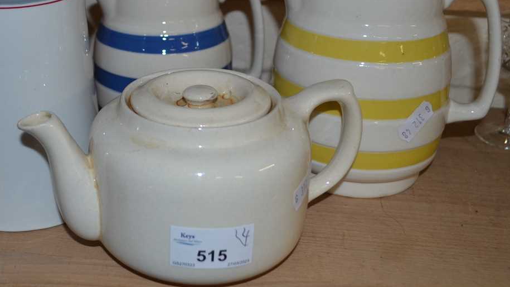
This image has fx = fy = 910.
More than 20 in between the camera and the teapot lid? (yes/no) Yes
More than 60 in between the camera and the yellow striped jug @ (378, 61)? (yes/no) No
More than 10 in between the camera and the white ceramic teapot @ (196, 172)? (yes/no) Yes
